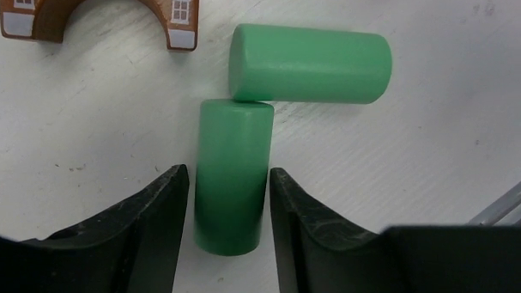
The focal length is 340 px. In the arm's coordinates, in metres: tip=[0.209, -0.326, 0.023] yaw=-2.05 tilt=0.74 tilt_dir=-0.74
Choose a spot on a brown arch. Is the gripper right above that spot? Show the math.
Brown arch: at (52, 13)
Going straight down, the gripper lands at: (227, 174)
Gap right in the picture ~ -0.061 m
Gap up in the picture ~ 0.064 m
Picture right, in the arm's axes = (cos(yaw), sin(yaw)) = (cos(-2.05), sin(-2.05)) = (-0.461, -0.887)
Picture up, in the arm's axes = (-sin(yaw), cos(yaw)) = (0.887, -0.461)
Move = gap right * picture right + gap up * picture up = -0.061 * (-0.461, -0.887) + 0.064 * (0.887, -0.461) = (0.085, 0.025) m
Goal = tip + move = (0.209, -0.326) + (0.085, 0.025) = (0.294, -0.301) m
Distance to move = sqrt(0.085**2 + 0.025**2) = 0.089 m
Lined up (within 0.02 m)? 0.089 >= 0.02, so no
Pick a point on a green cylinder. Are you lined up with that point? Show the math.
Green cylinder: at (277, 64)
Going straight down, the gripper lands at: (227, 174)
Gap right in the picture ~ 0.014 m
Gap up in the picture ~ 0.047 m
Picture right, in the arm's axes = (cos(yaw), sin(yaw)) = (cos(-2.05), sin(-2.05)) = (-0.461, -0.887)
Picture up, in the arm's axes = (-sin(yaw), cos(yaw)) = (0.887, -0.461)
Move = gap right * picture right + gap up * picture up = 0.014 * (-0.461, -0.887) + 0.047 * (0.887, -0.461) = (0.035, -0.034) m
Goal = tip + move = (0.209, -0.326) + (0.035, -0.034) = (0.244, -0.360) m
Distance to move = sqrt(0.035**2 + (-0.034)**2) = 0.049 m
Lined up (within 0.02 m)? 0.049 >= 0.02, so no
